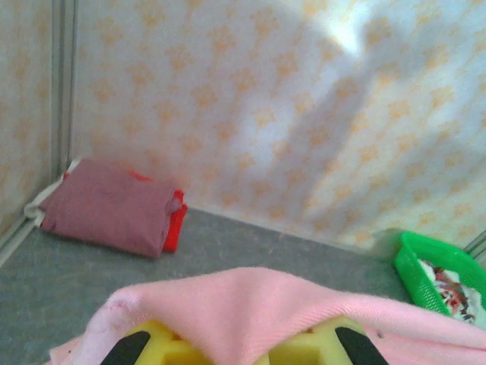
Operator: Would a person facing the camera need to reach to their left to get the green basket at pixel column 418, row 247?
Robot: yes
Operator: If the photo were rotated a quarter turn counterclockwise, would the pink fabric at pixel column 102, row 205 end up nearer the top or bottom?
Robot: bottom
